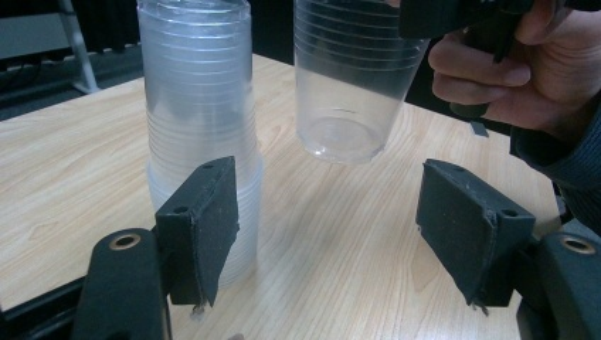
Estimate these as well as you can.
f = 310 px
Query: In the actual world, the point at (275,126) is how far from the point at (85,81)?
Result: Around 156.9 cm.
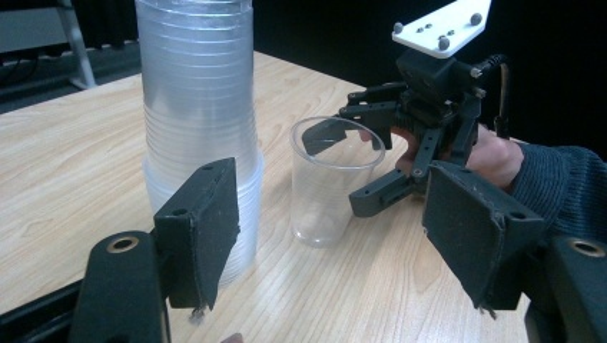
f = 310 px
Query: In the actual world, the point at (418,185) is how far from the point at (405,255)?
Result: Around 9.2 cm.
